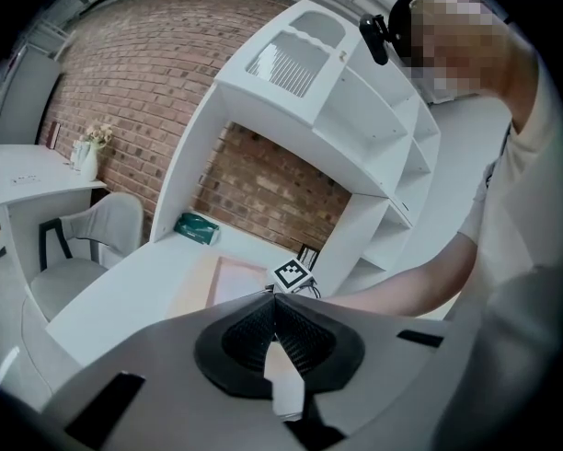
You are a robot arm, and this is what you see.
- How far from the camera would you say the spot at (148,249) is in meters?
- 0.302m
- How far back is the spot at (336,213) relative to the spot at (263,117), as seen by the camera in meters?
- 0.416m
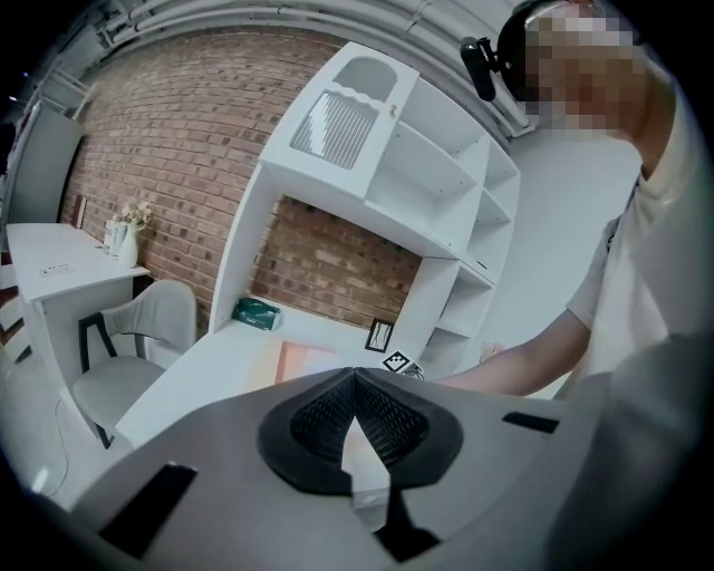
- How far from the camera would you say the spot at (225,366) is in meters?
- 0.332m
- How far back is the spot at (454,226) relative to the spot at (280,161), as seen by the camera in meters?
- 0.252m
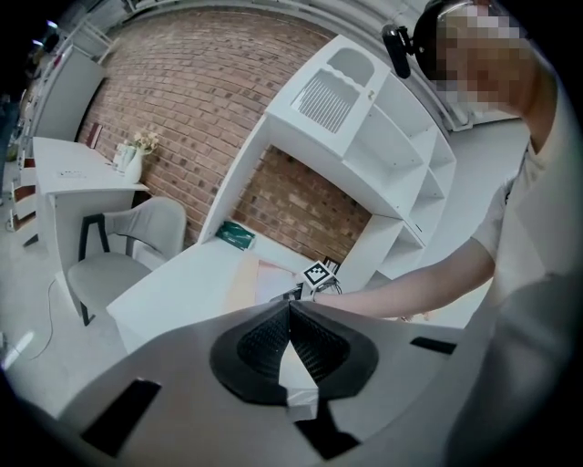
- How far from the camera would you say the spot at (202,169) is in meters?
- 0.649m
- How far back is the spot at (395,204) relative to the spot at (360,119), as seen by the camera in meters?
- 0.206m
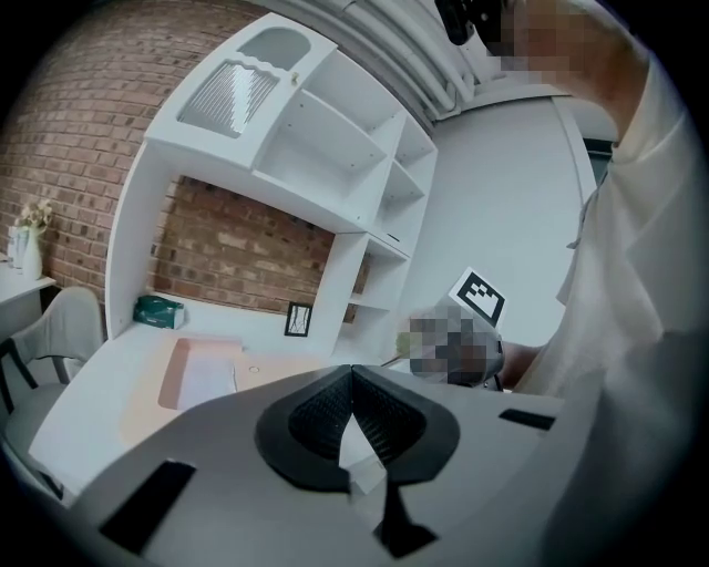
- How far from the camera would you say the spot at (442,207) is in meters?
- 1.011m
